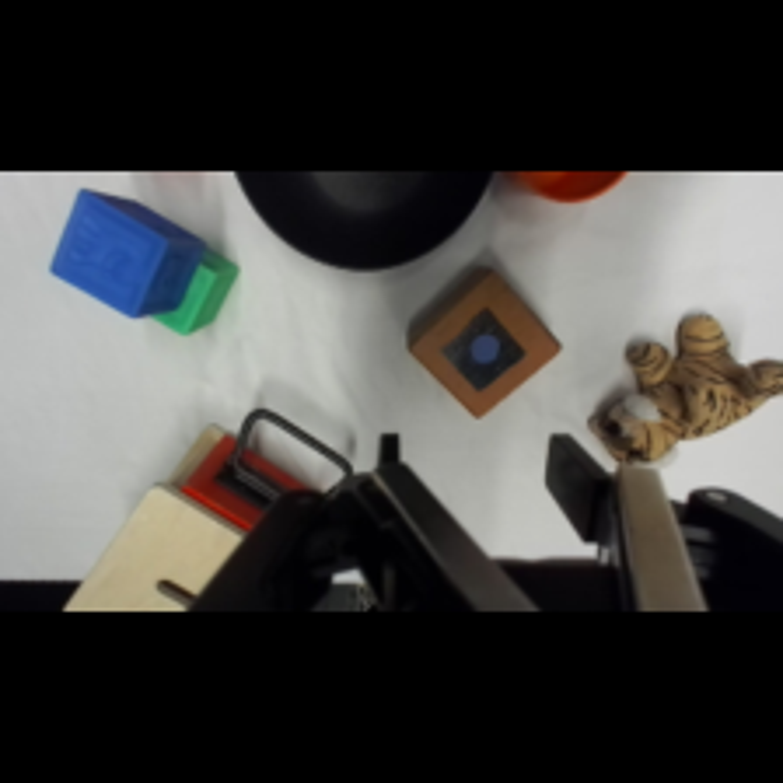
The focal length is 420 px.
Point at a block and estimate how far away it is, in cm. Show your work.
Position in the image: (484, 344)
Edge pixels: (442, 380), (525, 305)
Apparent size = √((525 − 442)² + (380 − 305)²) = 112 px
True size ≈ 8.6 cm
Depth = focal length × true size / apparent size = 420 × 8.6 / 112 = 32.2 cm
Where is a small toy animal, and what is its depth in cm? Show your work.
Position in the image: (704, 393)
Edge pixels: (659, 346), (707, 435)
Apparent size = √((707 − 659)² + (435 − 346)²) = 101 px
True size ≈ 8.0 cm
Depth = focal length × true size / apparent size = 420 × 8.0 / 101 = 33.3 cm
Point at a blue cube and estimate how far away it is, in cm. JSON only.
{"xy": [120, 253], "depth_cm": 25.3}
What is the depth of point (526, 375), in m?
0.341
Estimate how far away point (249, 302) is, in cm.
36.3
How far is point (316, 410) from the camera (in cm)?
39.6
